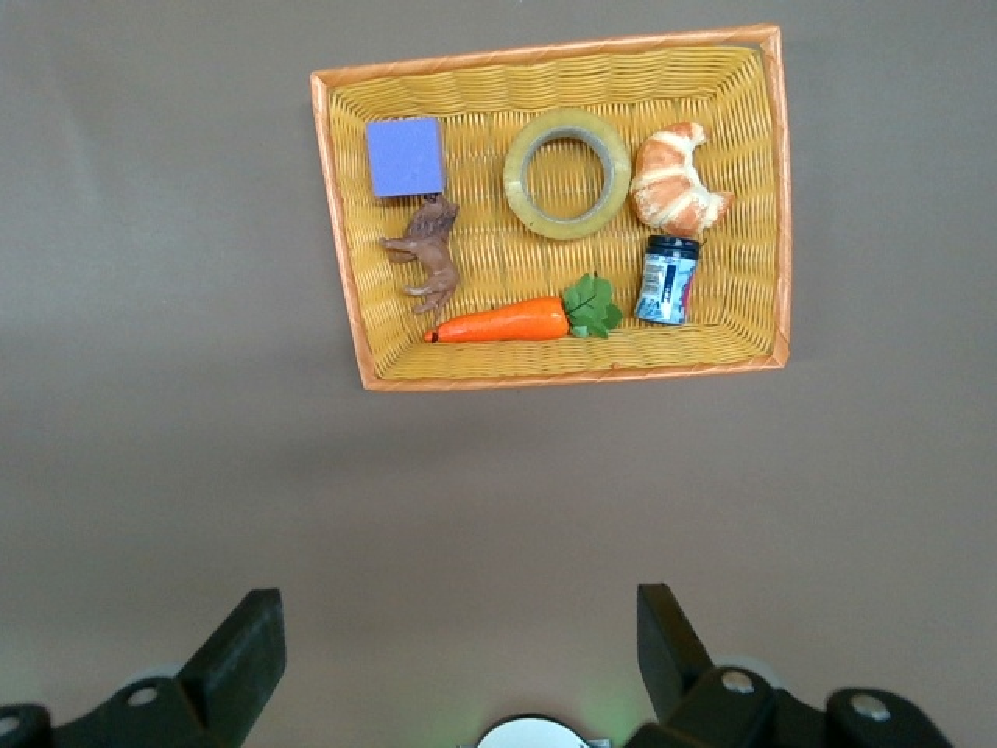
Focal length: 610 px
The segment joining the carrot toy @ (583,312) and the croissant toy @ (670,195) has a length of 12.8 centimeters.
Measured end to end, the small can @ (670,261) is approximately 7.7 centimeters.
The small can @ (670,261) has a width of 4.2 centimeters.
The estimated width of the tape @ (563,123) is 11.1 centimeters.
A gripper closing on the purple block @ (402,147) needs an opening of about 6.1 centimeters.
